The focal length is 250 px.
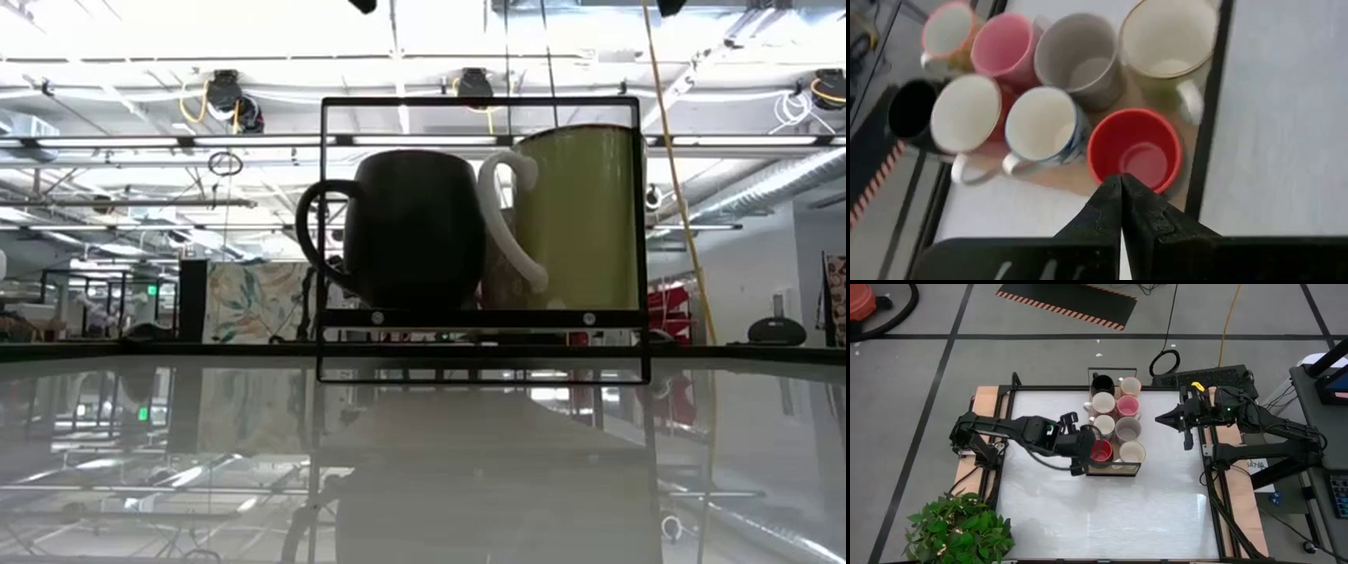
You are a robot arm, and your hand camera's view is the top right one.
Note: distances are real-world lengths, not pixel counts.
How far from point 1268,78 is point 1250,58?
40 millimetres

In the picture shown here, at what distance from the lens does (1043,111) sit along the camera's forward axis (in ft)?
0.90

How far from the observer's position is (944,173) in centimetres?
46.9

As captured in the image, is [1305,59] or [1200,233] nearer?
[1200,233]

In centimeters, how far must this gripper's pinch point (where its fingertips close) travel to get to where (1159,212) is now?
4.0

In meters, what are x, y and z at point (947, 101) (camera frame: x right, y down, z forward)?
(-0.183, -0.049, 0.297)

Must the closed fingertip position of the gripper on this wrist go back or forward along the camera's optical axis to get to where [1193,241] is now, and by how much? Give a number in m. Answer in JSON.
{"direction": "back", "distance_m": 0.064}

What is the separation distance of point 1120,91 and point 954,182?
1.174 ft

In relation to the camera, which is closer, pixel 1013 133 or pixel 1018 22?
pixel 1013 133

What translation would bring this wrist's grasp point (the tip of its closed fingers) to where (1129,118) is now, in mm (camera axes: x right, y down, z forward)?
(19, -43, 144)

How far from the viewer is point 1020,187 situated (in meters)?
0.43

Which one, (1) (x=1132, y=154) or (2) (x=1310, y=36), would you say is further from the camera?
(2) (x=1310, y=36)

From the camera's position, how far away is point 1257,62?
14.68 inches

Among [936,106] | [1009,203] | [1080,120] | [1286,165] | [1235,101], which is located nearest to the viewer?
[1080,120]

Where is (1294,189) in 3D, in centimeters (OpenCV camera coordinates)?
(25.2, 6.1, 32.4)

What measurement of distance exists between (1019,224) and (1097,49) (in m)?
0.30

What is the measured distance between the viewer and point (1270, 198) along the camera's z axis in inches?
12.96

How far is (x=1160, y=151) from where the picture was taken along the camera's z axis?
0.932ft

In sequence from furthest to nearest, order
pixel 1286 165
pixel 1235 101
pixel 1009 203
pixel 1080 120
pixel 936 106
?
pixel 1009 203
pixel 1235 101
pixel 1286 165
pixel 936 106
pixel 1080 120

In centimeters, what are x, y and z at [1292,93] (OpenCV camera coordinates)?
(27.0, -7.0, 35.0)

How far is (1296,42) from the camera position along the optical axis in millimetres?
364

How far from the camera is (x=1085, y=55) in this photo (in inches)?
14.42

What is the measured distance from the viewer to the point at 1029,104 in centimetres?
27.9

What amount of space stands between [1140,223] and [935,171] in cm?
55.7

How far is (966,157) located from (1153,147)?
0.717ft

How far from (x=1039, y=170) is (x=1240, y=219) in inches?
11.37

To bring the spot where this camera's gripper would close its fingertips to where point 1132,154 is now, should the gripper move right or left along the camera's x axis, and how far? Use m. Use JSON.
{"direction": "right", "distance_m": 0.026}
